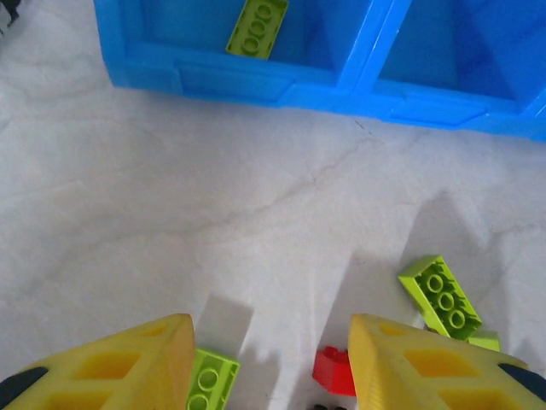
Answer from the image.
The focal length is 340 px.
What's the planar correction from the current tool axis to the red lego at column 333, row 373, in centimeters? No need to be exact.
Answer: right 4 centimeters and down 12 centimeters
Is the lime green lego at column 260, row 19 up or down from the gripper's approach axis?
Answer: up
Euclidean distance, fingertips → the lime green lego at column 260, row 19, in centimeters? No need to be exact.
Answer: 25 centimeters
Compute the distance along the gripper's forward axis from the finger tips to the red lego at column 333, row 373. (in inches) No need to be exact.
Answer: 3 inches
